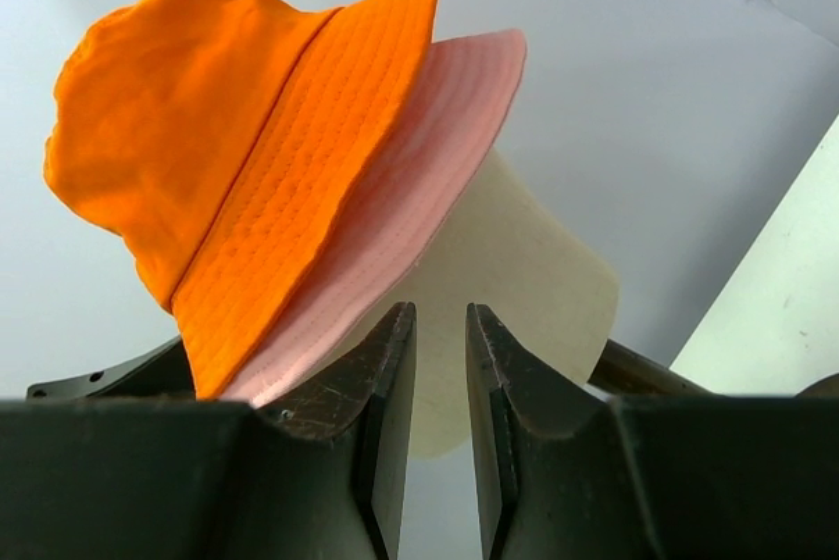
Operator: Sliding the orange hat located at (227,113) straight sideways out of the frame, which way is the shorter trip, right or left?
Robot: left
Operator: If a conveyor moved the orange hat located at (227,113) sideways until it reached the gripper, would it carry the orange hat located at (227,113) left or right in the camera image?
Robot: right
